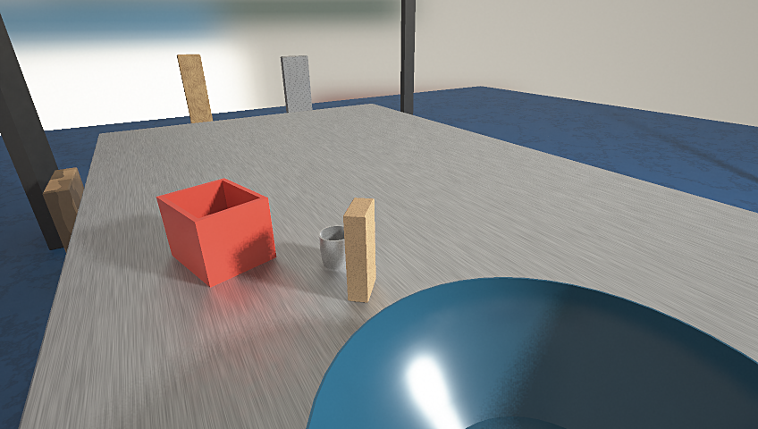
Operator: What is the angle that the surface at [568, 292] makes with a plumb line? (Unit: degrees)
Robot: 9°
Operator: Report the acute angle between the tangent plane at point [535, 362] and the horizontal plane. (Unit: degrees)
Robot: 46°
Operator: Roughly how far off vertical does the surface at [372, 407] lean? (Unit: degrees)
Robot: 38°
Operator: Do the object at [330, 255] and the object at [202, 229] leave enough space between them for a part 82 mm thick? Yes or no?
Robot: No
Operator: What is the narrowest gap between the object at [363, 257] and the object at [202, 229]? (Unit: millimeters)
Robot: 95 mm
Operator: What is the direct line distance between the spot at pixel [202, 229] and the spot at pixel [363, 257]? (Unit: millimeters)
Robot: 145 mm
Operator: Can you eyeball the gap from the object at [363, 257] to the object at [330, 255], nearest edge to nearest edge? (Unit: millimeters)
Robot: 19 mm
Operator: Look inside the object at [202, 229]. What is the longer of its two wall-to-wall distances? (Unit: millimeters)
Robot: 77 mm
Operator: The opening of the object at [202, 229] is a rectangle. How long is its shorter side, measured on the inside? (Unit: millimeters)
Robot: 62 mm
